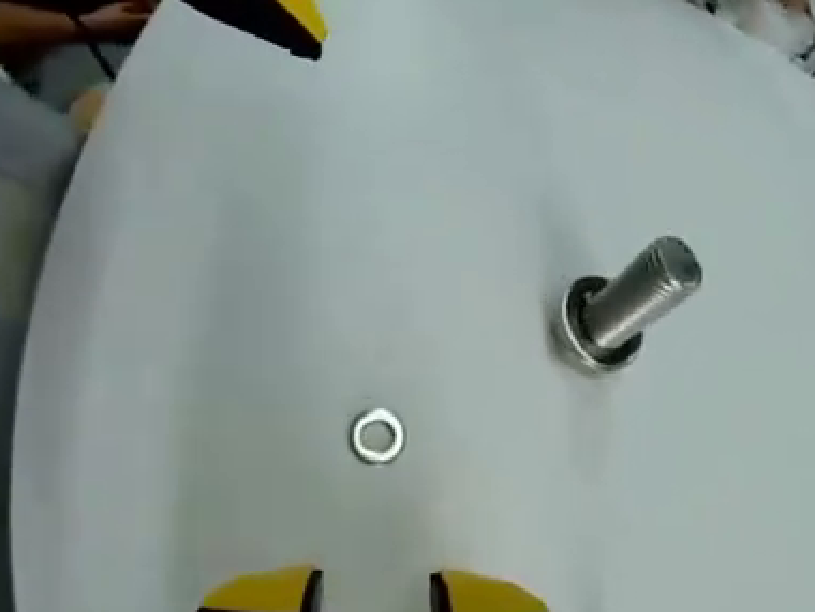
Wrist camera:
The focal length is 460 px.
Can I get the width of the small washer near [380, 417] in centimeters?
1.9 cm
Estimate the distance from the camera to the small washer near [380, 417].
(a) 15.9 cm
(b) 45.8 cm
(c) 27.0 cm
a
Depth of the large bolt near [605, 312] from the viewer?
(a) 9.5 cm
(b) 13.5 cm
b
